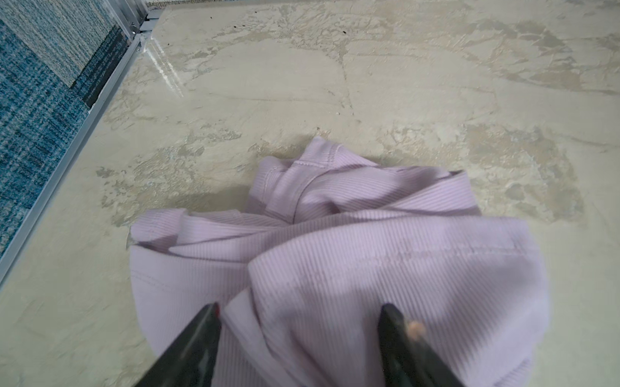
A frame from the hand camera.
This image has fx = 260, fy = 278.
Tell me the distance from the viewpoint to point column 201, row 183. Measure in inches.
Approximately 8.5 inches.

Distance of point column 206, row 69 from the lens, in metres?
0.280 metres.

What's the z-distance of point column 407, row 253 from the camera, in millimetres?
I'd estimate 112 millimetres.

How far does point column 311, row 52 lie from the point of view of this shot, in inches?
Roughly 11.1 inches from the viewpoint.

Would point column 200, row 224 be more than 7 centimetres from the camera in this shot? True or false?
true

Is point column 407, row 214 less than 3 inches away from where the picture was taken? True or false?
false

